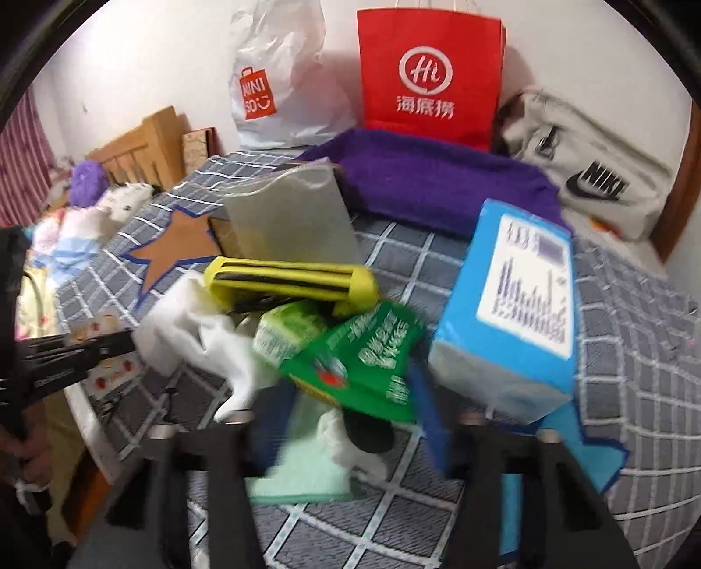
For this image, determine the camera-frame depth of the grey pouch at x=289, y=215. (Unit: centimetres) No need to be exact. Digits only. 16
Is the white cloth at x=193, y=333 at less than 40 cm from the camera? yep
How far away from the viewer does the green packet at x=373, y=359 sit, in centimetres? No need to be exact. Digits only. 12
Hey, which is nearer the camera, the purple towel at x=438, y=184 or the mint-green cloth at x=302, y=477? mint-green cloth
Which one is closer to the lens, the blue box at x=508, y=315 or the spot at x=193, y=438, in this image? spot at x=193, y=438
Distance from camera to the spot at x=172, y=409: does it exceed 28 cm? nope
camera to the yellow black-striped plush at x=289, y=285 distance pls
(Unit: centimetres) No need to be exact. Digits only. 14
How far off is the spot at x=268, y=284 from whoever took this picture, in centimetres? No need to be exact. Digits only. 14
